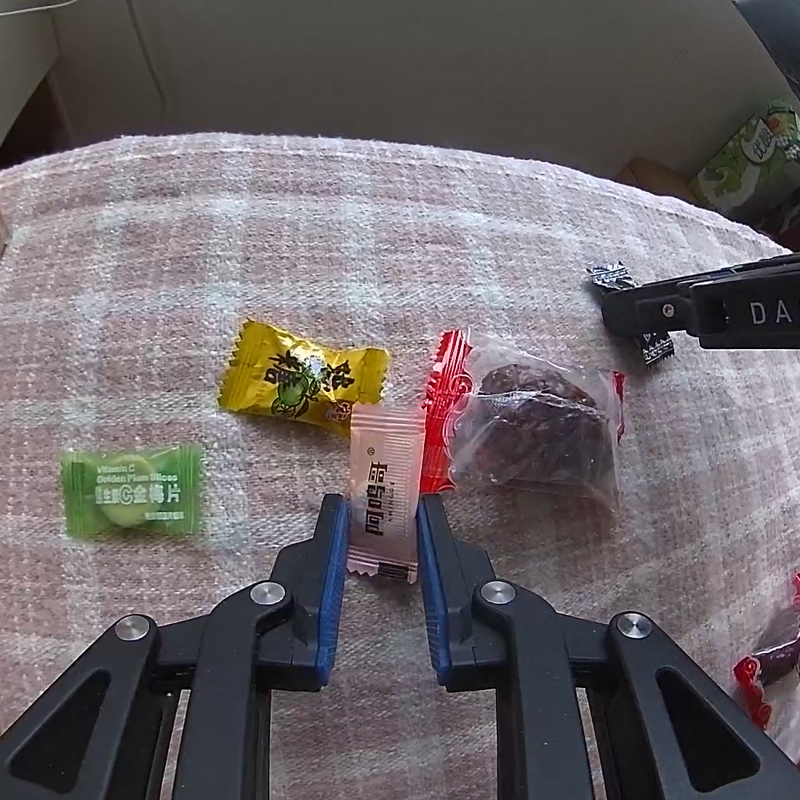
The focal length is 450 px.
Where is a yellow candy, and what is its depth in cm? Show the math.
Pixel: (279, 373)
Endpoints: (230, 363), (380, 396)
Size in the image = sqrt((380 - 230)^2 + (396 - 363)^2) = 154 px
True size: about 4.6 cm
Depth = focal length * true size / size in the image = 450 * 4.6 / 154 = 13.4 cm
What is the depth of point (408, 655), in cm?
11.7
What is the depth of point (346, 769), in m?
0.099
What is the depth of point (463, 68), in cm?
49.0
